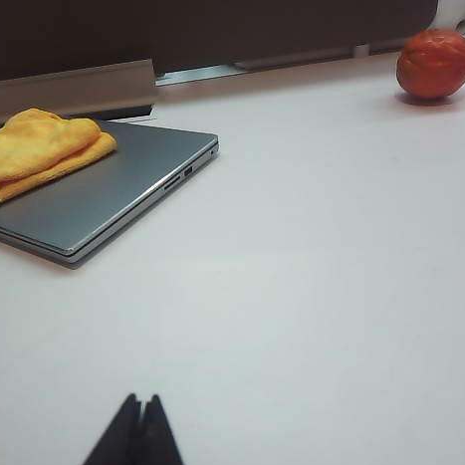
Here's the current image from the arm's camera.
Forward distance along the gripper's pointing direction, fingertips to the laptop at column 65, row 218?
Still 0.283 metres.
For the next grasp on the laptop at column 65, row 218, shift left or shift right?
Looks like left.
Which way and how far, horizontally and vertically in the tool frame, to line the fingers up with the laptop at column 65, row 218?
Move the gripper 0.104 metres left and 0.112 metres down.
